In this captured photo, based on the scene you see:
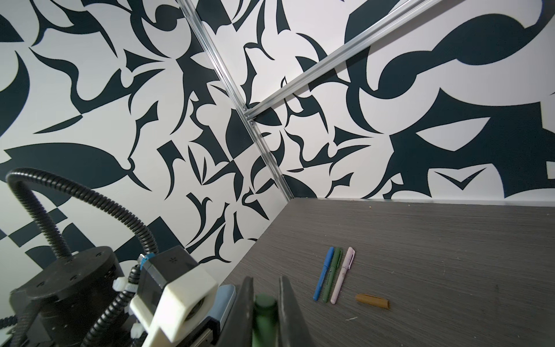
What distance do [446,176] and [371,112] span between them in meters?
0.23

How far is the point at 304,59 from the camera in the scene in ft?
1.80

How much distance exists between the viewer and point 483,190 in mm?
437

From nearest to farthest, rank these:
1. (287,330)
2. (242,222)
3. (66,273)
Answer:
(287,330)
(66,273)
(242,222)

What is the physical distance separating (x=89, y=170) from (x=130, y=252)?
9.76 inches

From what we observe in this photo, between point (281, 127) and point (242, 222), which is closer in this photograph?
point (281, 127)

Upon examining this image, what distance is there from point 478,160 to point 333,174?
35.9 cm

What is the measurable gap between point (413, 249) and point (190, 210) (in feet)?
2.12

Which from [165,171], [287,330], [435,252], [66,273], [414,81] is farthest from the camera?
[165,171]

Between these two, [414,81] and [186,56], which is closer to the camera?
[414,81]

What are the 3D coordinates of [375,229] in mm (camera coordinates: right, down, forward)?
(291, 133, 509)

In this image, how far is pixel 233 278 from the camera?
65.0 centimetres

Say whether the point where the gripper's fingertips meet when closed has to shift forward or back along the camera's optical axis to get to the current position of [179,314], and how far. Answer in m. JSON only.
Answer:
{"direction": "forward", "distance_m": 0.020}

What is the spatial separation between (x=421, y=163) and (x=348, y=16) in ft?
1.24

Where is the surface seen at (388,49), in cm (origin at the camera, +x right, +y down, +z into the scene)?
(26.7, -25.6, 41.9)

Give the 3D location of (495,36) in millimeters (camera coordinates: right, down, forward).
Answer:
(381, -214, 322)

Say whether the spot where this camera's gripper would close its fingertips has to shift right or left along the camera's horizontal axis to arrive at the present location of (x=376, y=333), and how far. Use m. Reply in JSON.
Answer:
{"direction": "right", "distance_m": 0.194}

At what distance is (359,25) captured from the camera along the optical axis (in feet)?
1.40

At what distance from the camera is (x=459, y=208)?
17.23 inches

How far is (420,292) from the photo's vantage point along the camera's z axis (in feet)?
1.15

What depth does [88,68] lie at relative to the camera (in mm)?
549

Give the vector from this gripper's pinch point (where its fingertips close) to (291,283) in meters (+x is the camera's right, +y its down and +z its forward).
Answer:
(0.072, 0.216, 0.417)

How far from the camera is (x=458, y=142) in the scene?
0.42 m

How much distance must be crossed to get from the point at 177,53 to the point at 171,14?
0.13 meters

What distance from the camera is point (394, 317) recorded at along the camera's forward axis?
339mm

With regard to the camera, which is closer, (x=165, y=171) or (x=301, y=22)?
(x=301, y=22)

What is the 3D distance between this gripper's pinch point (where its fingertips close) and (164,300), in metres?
0.07
